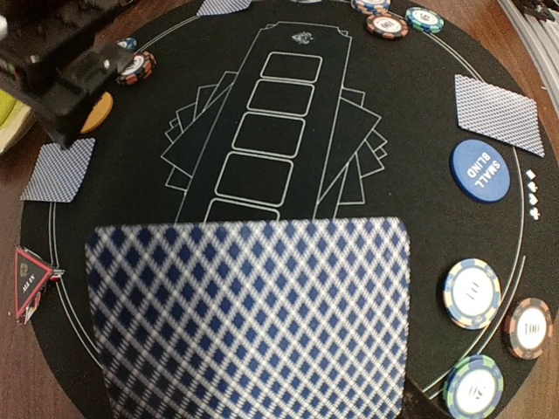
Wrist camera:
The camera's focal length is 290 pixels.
the spot at (201, 82) z-depth ... 0.22m
camera range to the blue-backed card @ (249, 315) ... 0.05m
Distance (the spot at (209, 17), the blue-backed card @ (249, 315)) ... 0.33m
